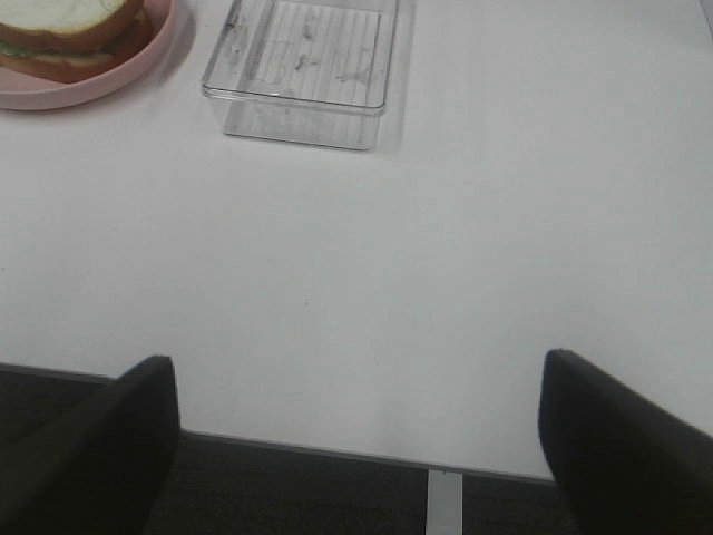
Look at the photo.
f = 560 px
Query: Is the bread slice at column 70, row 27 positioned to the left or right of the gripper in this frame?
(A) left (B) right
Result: A
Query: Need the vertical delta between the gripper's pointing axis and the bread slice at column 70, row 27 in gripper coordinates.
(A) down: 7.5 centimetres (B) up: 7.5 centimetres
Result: B
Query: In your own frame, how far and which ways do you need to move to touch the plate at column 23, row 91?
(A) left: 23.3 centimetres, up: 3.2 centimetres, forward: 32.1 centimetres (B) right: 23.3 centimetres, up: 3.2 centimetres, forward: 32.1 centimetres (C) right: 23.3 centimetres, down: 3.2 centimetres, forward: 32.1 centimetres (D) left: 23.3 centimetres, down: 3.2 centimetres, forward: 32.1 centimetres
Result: A
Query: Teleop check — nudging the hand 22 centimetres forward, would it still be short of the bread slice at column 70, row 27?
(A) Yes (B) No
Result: A
